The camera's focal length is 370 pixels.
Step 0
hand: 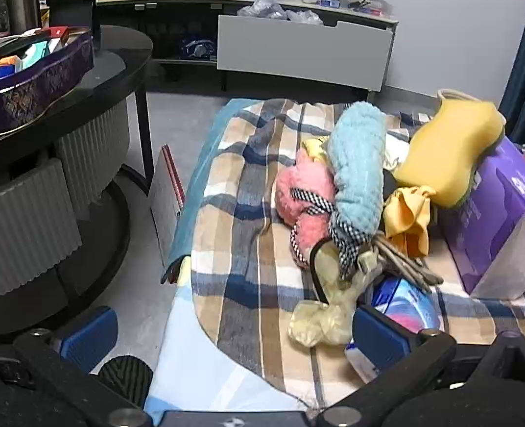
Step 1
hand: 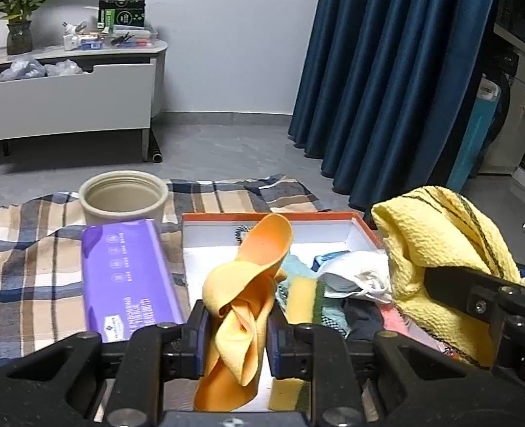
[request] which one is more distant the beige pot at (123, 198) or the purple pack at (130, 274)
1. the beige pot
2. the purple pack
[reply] 1
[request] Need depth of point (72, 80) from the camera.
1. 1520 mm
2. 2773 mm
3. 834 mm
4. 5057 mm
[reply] 3
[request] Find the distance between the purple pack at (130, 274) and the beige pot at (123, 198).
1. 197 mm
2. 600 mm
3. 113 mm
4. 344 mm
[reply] 3
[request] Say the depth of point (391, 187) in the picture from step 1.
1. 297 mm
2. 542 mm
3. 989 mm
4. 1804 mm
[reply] 3
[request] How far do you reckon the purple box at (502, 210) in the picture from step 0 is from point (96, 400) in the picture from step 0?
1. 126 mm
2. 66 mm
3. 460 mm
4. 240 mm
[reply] 4
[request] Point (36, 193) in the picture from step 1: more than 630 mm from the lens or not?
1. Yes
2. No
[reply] 1
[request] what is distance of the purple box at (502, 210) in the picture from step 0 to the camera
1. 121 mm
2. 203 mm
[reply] 2
